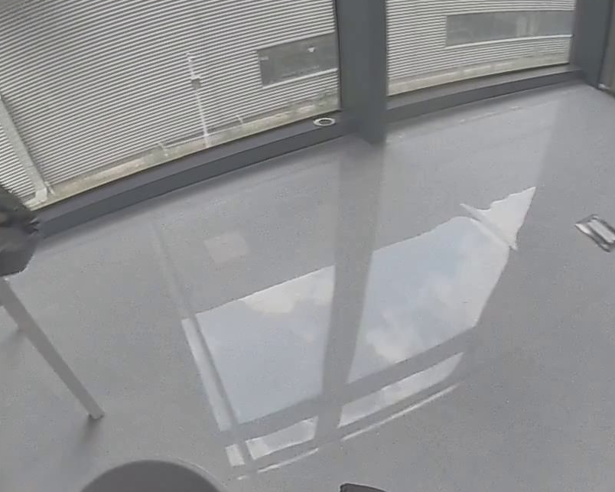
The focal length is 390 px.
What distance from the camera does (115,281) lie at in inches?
35.77

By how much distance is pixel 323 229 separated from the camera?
1.058 m

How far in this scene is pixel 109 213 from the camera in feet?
3.678

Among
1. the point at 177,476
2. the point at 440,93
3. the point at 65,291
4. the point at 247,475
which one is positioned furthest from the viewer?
the point at 440,93

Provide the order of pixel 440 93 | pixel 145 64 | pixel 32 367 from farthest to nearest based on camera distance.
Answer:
1. pixel 440 93
2. pixel 145 64
3. pixel 32 367

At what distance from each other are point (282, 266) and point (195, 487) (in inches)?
24.59

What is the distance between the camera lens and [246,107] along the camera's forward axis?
126.9 centimetres

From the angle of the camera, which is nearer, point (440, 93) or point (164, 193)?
point (164, 193)

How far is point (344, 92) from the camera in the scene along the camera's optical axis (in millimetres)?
1396

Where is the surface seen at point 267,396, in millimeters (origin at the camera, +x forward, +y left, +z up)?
(705, 63, -274)

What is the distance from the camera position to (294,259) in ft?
3.204

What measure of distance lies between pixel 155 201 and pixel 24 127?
0.456m

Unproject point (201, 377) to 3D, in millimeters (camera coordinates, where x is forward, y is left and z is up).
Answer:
(726, 195, -255)

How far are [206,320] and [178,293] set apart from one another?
0.370 ft

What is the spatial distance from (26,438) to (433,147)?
4.701 ft

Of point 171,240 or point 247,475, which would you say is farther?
point 171,240

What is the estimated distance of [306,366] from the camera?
75.8 centimetres

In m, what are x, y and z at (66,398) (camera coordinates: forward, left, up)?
(0.656, 0.471, -0.310)

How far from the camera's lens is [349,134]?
1.446 m

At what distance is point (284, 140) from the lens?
132.0 centimetres

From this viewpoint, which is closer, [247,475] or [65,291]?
[247,475]

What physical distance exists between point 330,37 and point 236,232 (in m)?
0.739

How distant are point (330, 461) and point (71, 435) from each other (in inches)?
18.96
